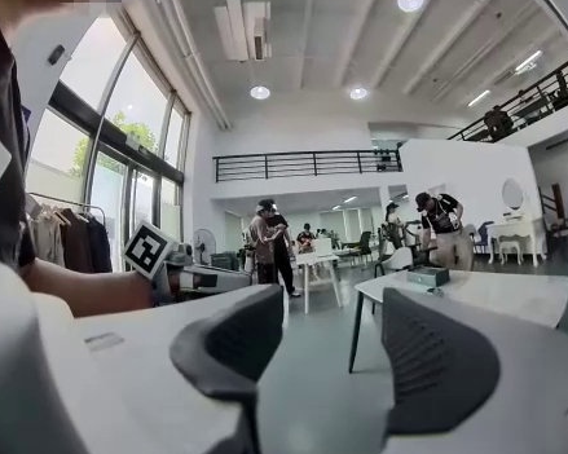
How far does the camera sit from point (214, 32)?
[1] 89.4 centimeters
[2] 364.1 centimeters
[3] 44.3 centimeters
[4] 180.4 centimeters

2

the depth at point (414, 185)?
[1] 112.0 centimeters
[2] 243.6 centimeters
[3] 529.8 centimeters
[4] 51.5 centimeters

3

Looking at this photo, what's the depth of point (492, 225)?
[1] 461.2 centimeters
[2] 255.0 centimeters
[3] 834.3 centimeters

2

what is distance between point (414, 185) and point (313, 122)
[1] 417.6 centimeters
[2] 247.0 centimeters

1

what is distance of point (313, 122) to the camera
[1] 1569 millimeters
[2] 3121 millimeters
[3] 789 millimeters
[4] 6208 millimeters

4

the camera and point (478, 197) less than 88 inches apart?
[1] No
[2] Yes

1

